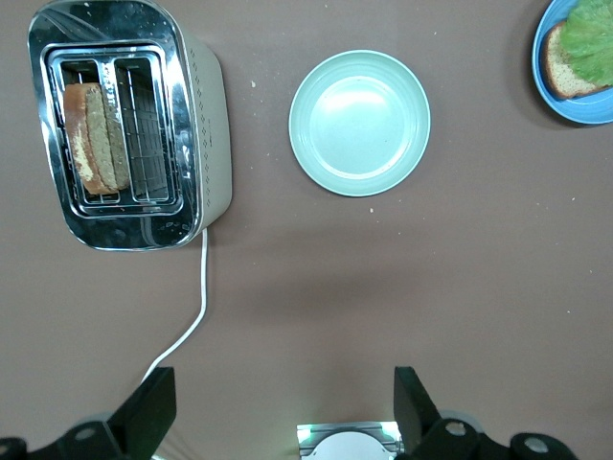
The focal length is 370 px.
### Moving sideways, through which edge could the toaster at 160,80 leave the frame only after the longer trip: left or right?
Right

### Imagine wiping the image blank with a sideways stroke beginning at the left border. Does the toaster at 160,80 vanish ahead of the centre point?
Yes

